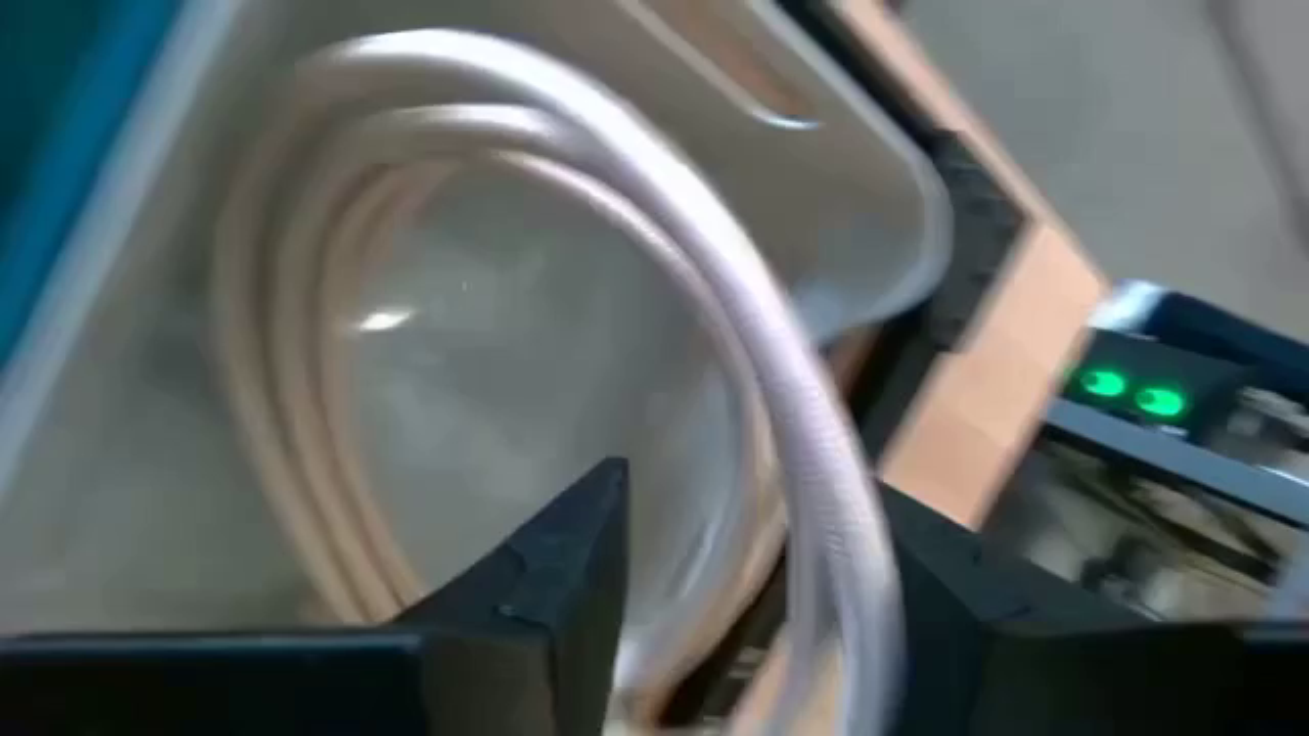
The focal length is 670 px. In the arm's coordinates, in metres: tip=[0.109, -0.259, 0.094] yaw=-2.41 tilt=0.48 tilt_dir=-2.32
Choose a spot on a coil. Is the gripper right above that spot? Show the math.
Coil: at (829, 491)
Where the gripper would land: (543, 335)
Error right in the image: about -0.006 m (as if seen from straight overhead; perspective puts the point's pixel right of the landing spot)
Error up in the image: about 0.014 m (as if seen from straight overhead; perspective puts the point's pixel below the landing spot)
Image right, in the arm's axes = (cos(yaw), sin(yaw)) = (cos(-2.41), sin(-2.41)) = (-0.744, -0.668)
Image up, in the arm's axes = (-sin(yaw), cos(yaw)) = (0.668, -0.744)
Move = error right * image right + error up * image up = -0.006 * (-0.744, -0.668) + 0.014 * (0.668, -0.744) = (0.014, -0.006) m
Goal = tip + move = (0.109, -0.259) + (0.014, -0.006) = (0.123, -0.265) m
Length of the move = sqrt(0.014^2 + (-0.006)^2) = 0.015 m
Lined up (within 0.02 m)? 0.015 < 0.02, so yes
